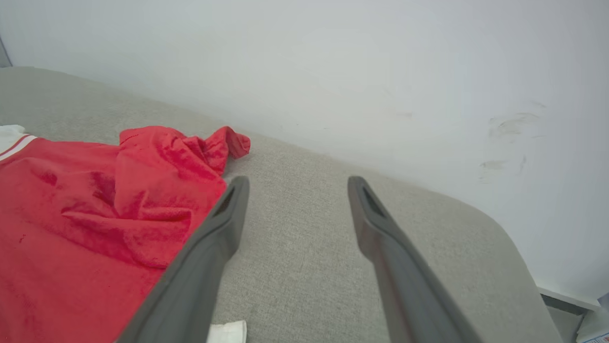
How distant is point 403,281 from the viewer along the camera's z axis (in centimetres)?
6.7

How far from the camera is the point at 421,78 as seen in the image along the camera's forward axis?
0.50m

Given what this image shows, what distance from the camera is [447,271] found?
31.7 centimetres

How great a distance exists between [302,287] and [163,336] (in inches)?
8.72

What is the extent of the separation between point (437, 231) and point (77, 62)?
1.02 m

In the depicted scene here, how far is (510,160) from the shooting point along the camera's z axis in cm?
53.9

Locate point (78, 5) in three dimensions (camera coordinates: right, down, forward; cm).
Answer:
(-58.7, -43.1, 59.3)

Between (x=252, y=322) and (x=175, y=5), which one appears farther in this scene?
(x=175, y=5)

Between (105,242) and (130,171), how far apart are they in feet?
0.25

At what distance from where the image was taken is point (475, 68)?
46.6 cm

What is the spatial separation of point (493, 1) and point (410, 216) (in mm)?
389

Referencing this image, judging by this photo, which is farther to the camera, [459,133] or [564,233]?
[564,233]

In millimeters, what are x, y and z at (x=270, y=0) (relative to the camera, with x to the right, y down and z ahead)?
(-68, -343, 488)

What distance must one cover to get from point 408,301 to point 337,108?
1.789 ft

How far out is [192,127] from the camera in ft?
1.44

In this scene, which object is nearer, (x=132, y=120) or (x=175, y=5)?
(x=132, y=120)

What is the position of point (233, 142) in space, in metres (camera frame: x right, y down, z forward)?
(-0.103, -0.042, 0.356)

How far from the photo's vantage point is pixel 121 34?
1.990 feet

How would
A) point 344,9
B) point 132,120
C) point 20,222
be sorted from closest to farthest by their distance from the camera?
point 20,222
point 132,120
point 344,9

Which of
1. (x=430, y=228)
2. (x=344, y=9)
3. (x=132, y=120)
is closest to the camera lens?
(x=430, y=228)

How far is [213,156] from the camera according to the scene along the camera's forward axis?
0.33m

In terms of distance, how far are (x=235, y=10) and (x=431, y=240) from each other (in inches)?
22.30

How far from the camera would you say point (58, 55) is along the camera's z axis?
0.69 meters
